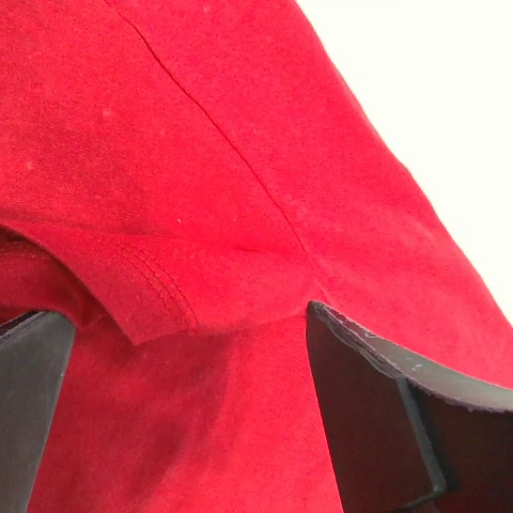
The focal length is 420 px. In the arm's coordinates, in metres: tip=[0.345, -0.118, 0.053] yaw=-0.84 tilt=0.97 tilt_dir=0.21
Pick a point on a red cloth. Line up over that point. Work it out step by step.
Red cloth: at (166, 173)
Where the gripper would land: (181, 306)
Error right in the image ≈ 0.010 m (as if seen from straight overhead; perspective puts the point's pixel left of the landing spot)
Error up in the image ≈ 0.052 m
Image right, in the arm's axes = (cos(yaw), sin(yaw)) = (cos(-0.84), sin(-0.84)) = (0.667, -0.745)
Image up, in the arm's axes = (-sin(yaw), cos(yaw)) = (0.745, 0.667)
Move = error right × image right + error up × image up = 0.010 × (0.667, -0.745) + 0.052 × (0.745, 0.667) = (0.045, 0.027) m
New position = tip + move = (0.345, -0.118) + (0.045, 0.027) = (0.390, -0.091) m
Length of the move = √(0.045² + 0.027²) = 0.052 m
Lined up before moving (within 0.02 m)? 0.052 ≥ 0.02, so no
